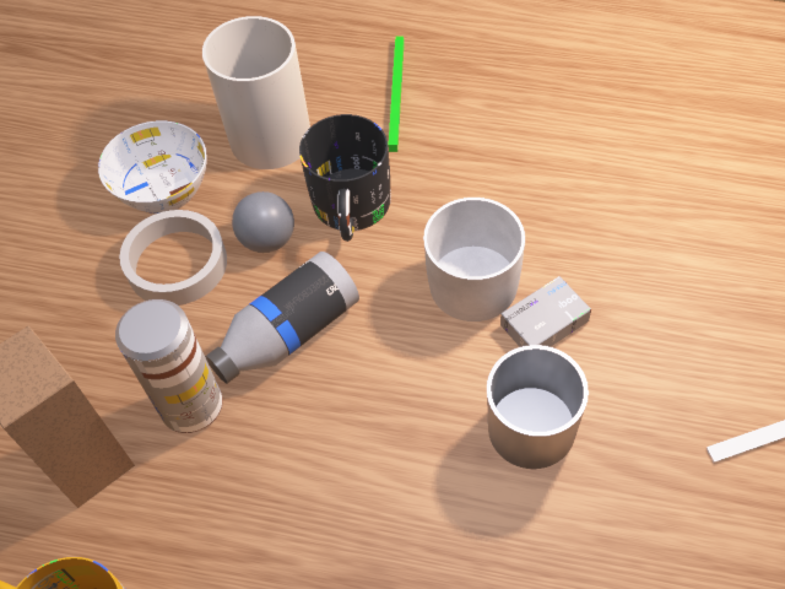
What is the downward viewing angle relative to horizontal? around 57°
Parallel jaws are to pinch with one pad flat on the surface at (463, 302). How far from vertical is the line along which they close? around 88°
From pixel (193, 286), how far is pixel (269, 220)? around 9 cm
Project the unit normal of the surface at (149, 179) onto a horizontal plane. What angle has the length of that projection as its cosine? around 90°
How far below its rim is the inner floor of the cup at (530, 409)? around 7 cm
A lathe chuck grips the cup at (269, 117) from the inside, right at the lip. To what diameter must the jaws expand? around 8 cm
